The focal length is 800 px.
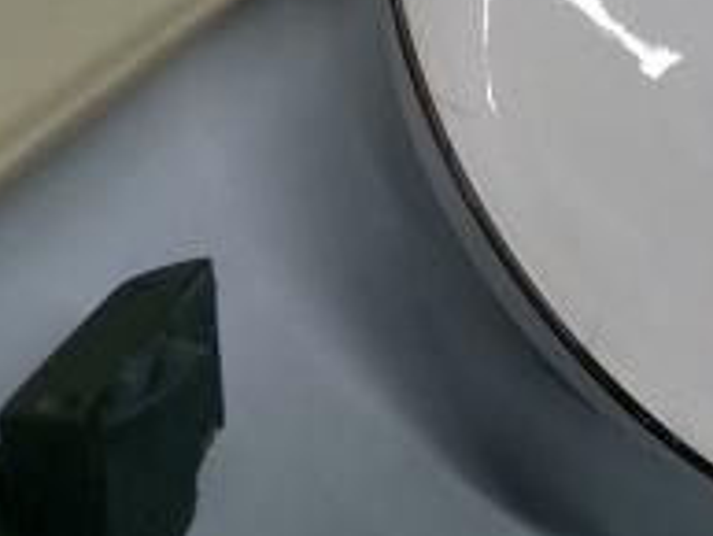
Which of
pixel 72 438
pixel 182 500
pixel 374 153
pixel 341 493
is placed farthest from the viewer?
pixel 374 153

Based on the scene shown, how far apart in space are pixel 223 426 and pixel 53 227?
37 millimetres

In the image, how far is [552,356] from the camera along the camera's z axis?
11.8 centimetres

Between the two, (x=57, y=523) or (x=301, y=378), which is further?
(x=301, y=378)

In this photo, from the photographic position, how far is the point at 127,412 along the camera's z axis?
68 millimetres

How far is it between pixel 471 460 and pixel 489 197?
0.048 meters

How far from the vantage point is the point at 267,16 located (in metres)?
0.145

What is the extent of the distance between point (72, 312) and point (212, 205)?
27 mm

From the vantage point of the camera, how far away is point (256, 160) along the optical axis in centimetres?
13.4

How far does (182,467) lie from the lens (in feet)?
0.268

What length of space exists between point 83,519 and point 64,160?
0.230 ft

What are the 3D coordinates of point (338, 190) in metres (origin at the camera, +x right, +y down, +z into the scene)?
(-0.003, -0.013, 0.139)

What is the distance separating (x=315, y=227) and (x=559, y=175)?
0.174 ft

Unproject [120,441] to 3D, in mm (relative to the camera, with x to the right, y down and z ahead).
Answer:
(-19, 14, 66)

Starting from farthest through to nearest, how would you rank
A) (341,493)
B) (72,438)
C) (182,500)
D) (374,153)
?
(374,153) > (341,493) > (182,500) > (72,438)

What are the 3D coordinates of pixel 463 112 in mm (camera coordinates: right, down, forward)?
(20, -29, 150)

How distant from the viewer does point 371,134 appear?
14.5cm

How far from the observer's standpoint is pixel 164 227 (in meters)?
0.124

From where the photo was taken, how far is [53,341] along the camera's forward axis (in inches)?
4.43

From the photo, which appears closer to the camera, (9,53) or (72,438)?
(72,438)

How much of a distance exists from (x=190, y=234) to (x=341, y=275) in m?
0.025

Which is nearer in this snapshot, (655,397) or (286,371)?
(286,371)

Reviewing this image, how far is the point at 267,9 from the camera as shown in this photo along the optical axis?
14.5cm
